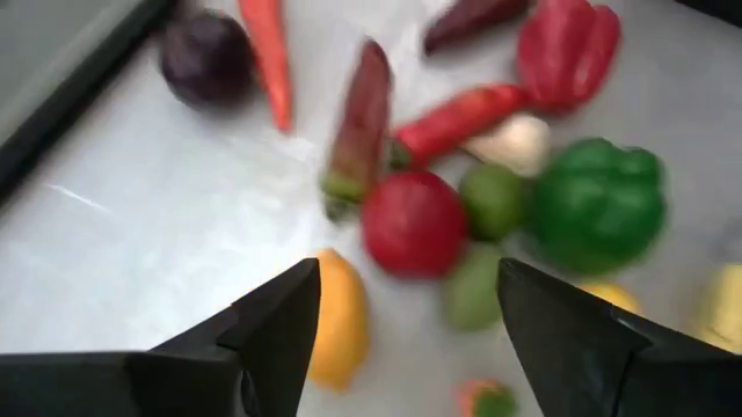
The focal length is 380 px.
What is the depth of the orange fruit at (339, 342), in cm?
21.2
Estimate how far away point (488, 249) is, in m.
0.235
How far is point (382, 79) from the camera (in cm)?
27.1
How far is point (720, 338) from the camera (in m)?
0.235
